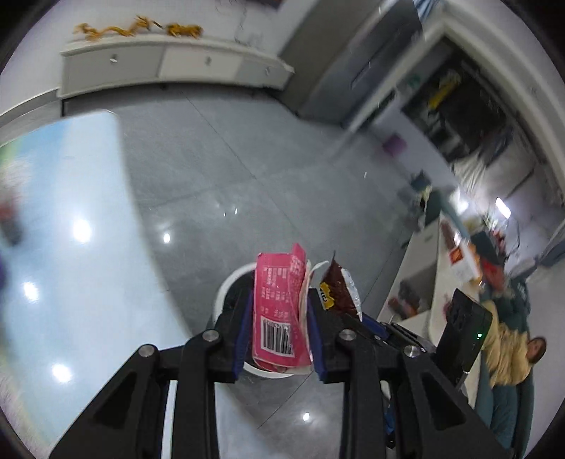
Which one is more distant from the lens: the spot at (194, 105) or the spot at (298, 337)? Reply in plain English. Of the two, the spot at (194, 105) and the spot at (298, 337), the farther is the spot at (194, 105).
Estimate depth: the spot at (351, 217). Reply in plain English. The z-distance from the camera to the spot at (351, 217) is 128.7 cm.
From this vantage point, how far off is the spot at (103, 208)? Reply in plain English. The image puts the spot at (103, 208) at a depth of 16.3 cm.
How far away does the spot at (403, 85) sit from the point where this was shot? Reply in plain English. Seen from the camera, the spot at (403, 85) lies at a depth of 248.1 cm.
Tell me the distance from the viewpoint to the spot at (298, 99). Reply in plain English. The spot at (298, 99) appears at a camera distance of 165.4 cm.
